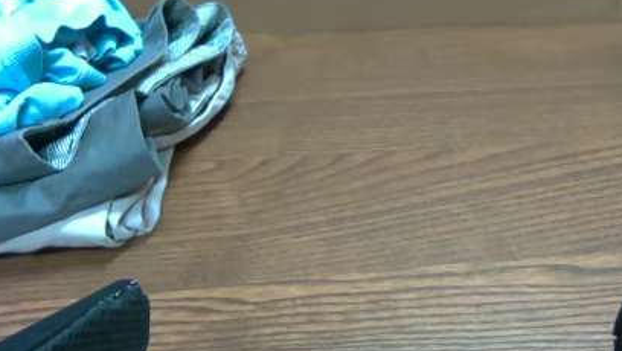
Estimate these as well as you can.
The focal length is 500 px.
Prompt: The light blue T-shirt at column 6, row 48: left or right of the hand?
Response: Left

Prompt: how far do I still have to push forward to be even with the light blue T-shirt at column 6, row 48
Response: 8.3 inches

